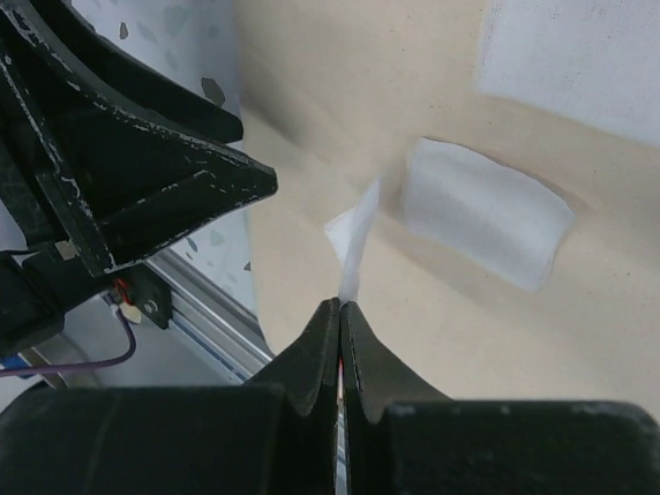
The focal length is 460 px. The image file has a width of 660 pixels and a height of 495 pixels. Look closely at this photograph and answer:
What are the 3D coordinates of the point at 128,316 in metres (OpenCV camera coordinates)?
(-0.231, 0.080, 0.525)

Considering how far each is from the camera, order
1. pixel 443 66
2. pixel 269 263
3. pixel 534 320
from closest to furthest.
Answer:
pixel 443 66 < pixel 534 320 < pixel 269 263

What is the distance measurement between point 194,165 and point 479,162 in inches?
4.48

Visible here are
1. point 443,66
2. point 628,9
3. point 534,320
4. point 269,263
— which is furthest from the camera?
point 269,263

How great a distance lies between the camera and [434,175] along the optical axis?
194 mm

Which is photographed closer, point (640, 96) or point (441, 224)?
point (640, 96)

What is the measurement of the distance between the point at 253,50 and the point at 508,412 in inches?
8.86

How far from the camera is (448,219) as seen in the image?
0.660ft

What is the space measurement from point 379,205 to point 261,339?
202 millimetres

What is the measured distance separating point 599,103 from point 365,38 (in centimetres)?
9.1

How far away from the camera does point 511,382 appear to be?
0.743ft

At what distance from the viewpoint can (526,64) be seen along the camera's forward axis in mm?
151

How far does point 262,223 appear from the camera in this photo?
291mm

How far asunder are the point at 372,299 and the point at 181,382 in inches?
14.36

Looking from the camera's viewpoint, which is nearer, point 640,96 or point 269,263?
point 640,96

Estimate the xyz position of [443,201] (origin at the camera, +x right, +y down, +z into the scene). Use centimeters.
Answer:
(5.0, -2.0, 19.8)

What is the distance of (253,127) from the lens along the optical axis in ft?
0.825

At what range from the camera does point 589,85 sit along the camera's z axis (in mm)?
142

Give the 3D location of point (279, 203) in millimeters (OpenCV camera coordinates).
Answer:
(-29, -26, 269)

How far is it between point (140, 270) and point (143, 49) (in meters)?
0.221

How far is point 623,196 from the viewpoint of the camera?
15.2cm

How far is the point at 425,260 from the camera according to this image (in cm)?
22.1
